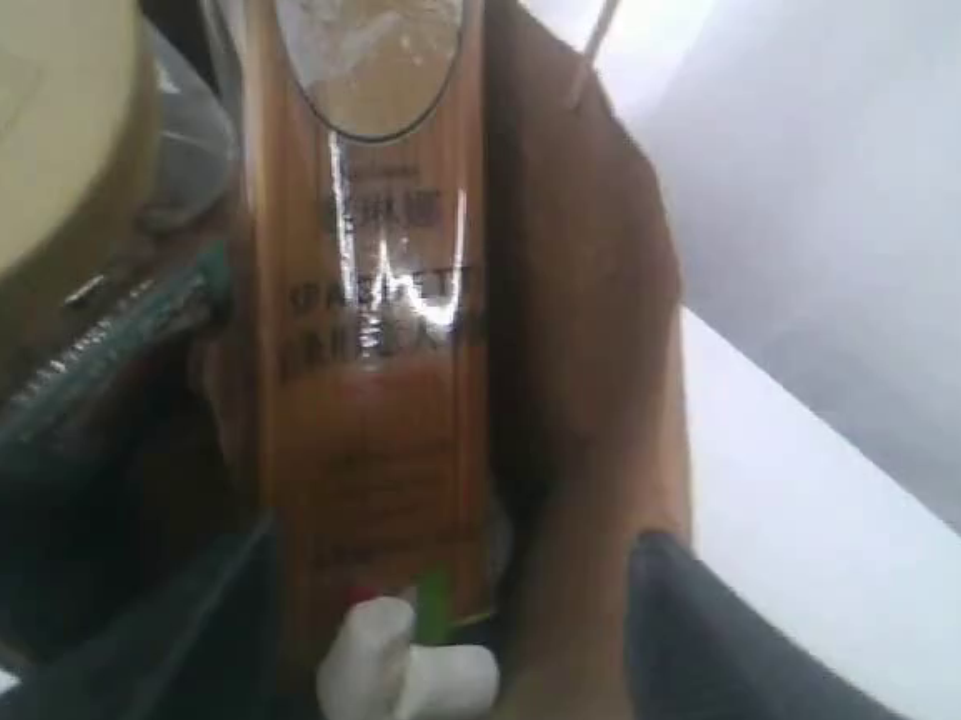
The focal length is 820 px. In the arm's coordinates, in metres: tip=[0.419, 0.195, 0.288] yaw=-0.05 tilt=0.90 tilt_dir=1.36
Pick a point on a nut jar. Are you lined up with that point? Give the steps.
Nut jar: at (14, 150)
Where the gripper would land, going straight down: (354, 707)
Gap right in the picture ≈ -0.072 m
Gap up in the picture ≈ 0.059 m
Picture right, in the arm's axes = (cos(yaw), sin(yaw)) = (cos(-0.05), sin(-0.05)) = (0.999, -0.050)
Picture up, in the arm's axes = (-sin(yaw), cos(yaw)) = (0.050, 0.999)
Move = gap right × picture right + gap up × picture up = -0.072 × (0.999, -0.050) + 0.059 × (0.050, 0.999) = (-0.069, 0.063) m
New position = tip + move = (0.419, 0.195) + (-0.069, 0.063) = (0.350, 0.258) m
Length of the move = √((-0.069)² + 0.063²) = 0.093 m
Lined up (within 0.02 m)? 0.093 ≥ 0.02, so no
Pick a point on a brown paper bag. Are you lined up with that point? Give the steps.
Brown paper bag: at (588, 417)
Where the gripper would land, going straight down: (354, 707)
Gap right in the picture ≈ 0.059 m
Gap up in the picture ≈ 0.076 m
Picture right, in the arm's axes = (cos(yaw), sin(yaw)) = (cos(-0.05), sin(-0.05)) = (0.999, -0.050)
Picture up, in the arm's axes = (-sin(yaw), cos(yaw)) = (0.050, 0.999)
Move = gap right × picture right + gap up × picture up = 0.059 × (0.999, -0.050) + 0.076 × (0.050, 0.999) = (0.063, 0.073) m
New position = tip + move = (0.419, 0.195) + (0.063, 0.073) = (0.482, 0.268) m
Length of the move = √(0.063² + 0.073²) = 0.096 m
Lined up (within 0.02 m)? 0.096 ≥ 0.02, so no
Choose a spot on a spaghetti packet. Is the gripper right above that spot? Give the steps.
Spaghetti packet: at (372, 334)
Where the gripper would land, going straight down: (354, 707)
Gap right in the picture ≈ -0.007 m, after correcting for the viewing angle (in raw pixels, the point is right of the landing spot)
Gap up in the picture ≈ 0.089 m
Picture right, in the arm's axes = (cos(yaw), sin(yaw)) = (cos(-0.05), sin(-0.05)) = (0.999, -0.050)
Picture up, in the arm's axes = (-sin(yaw), cos(yaw)) = (0.050, 0.999)
Move = gap right × picture right + gap up × picture up = -0.007 × (0.999, -0.050) + 0.089 × (0.050, 0.999) = (-0.003, 0.089) m
New position = tip + move = (0.419, 0.195) + (-0.003, 0.089) = (0.416, 0.284) m
Length of the move = √((-0.003)² + 0.089²) = 0.089 m
Lined up (within 0.02 m)? 0.089 ≥ 0.02, so no
